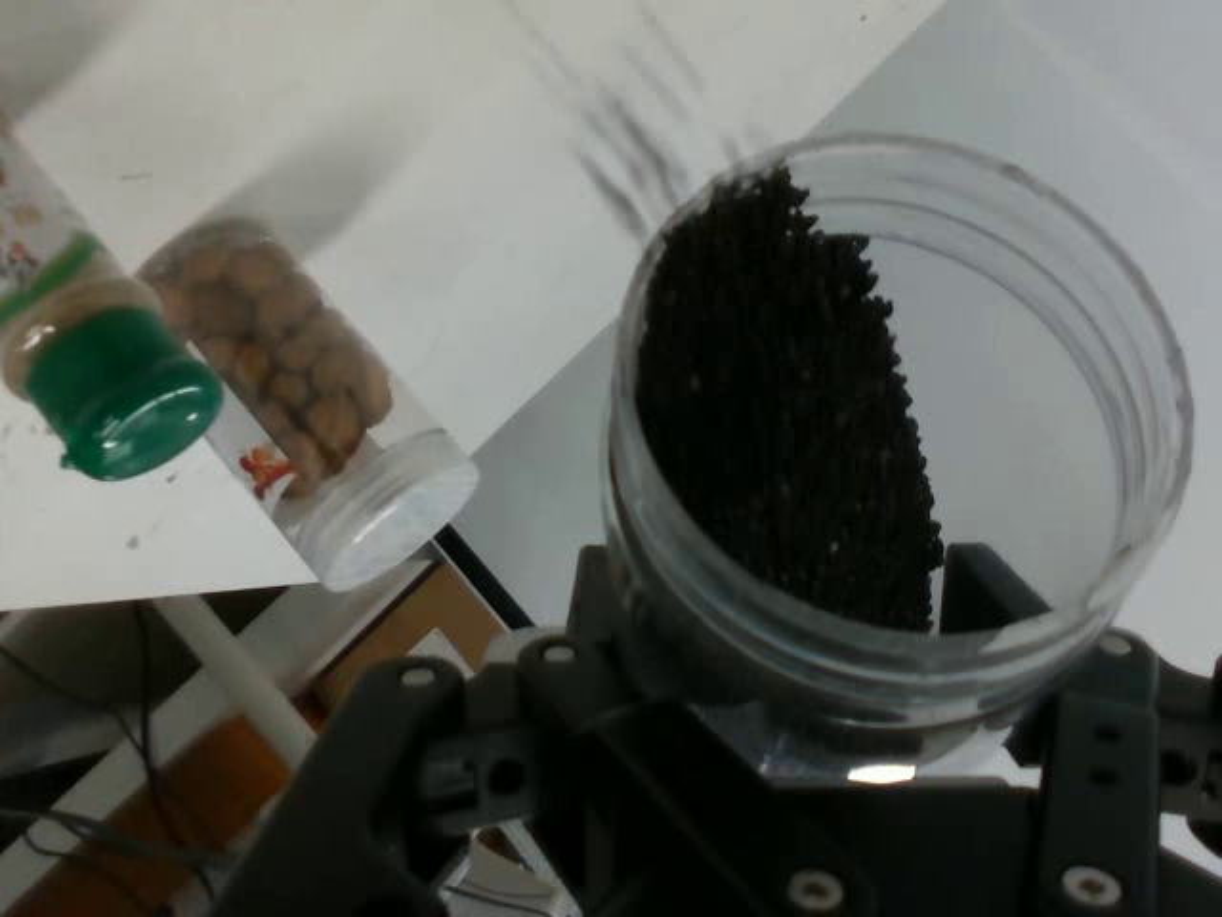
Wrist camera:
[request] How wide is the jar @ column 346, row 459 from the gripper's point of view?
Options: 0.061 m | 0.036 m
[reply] 0.061 m
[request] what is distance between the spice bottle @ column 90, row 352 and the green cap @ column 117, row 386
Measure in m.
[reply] 0.010 m
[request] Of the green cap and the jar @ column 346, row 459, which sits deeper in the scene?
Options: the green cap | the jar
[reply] the jar
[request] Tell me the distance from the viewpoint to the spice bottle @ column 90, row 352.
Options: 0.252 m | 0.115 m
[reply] 0.252 m
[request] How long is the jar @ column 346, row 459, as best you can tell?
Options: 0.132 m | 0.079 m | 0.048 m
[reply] 0.132 m
